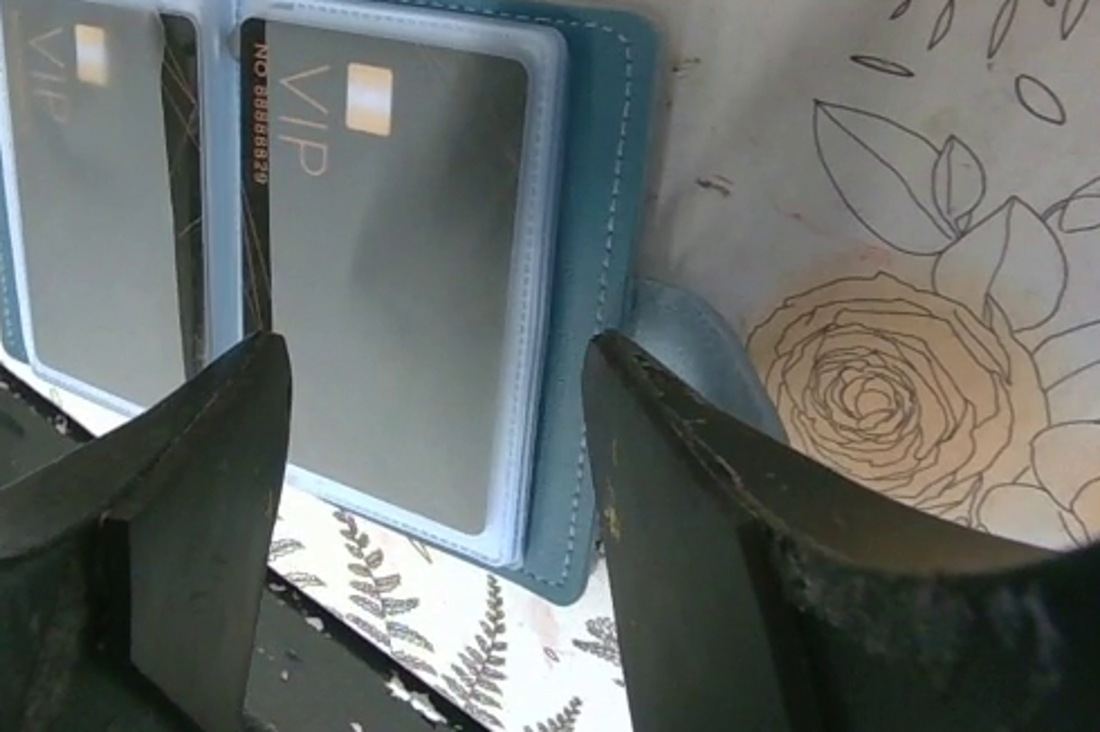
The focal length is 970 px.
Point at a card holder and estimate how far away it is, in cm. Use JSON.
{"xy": [488, 37], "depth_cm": 14.4}
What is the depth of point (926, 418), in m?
0.14
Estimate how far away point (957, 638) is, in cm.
4.6
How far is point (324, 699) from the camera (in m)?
0.22
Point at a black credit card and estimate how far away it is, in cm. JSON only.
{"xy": [104, 59], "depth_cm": 18.5}
